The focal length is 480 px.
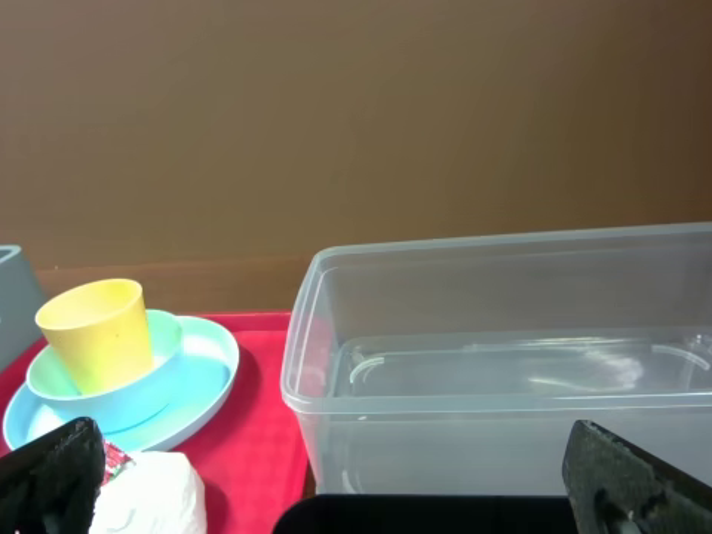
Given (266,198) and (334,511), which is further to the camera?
(266,198)

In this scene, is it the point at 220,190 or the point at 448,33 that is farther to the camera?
the point at 220,190

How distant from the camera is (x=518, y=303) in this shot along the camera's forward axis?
0.401 meters

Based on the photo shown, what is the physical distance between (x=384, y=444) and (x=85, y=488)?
172mm

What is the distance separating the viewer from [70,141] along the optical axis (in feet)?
1.948

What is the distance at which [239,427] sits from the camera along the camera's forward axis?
35.0cm

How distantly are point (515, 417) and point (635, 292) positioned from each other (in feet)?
0.755

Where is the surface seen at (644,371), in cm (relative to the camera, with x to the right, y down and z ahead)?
(21.7, 7.9, 37.2)

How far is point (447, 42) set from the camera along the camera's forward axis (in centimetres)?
52.1

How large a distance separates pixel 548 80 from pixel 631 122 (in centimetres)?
10.7

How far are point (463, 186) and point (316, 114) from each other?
196 millimetres

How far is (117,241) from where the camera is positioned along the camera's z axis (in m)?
0.653

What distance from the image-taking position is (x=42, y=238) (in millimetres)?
659

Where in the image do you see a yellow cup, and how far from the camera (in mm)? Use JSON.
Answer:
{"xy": [94, 330], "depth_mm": 328}

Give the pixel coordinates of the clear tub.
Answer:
(533, 356)

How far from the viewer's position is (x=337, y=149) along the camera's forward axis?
580mm

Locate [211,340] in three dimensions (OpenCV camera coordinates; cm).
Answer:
(-12.8, 6.5, 42.1)

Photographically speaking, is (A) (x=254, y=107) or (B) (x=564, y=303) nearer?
(B) (x=564, y=303)

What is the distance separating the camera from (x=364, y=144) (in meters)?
0.576
